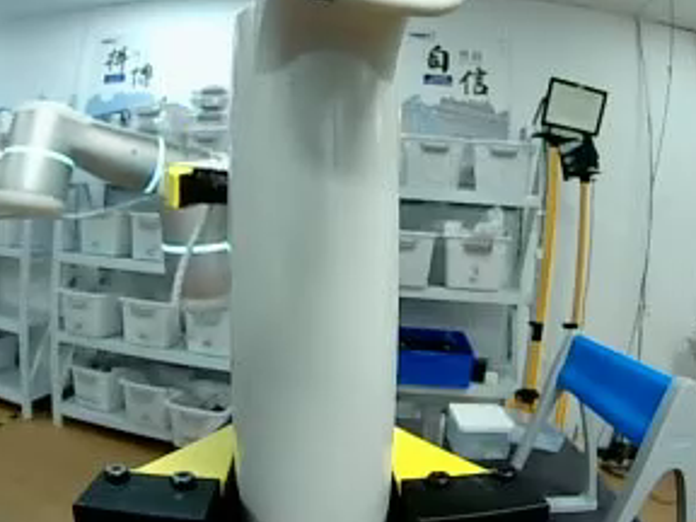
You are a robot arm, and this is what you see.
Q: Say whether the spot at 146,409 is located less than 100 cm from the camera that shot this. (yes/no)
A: no
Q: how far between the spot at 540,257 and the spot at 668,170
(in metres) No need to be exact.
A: approx. 1.36 m
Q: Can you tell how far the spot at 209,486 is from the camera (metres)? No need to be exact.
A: approx. 0.07 m
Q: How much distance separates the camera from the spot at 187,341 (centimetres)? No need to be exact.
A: approx. 233 cm
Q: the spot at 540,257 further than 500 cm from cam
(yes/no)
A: no
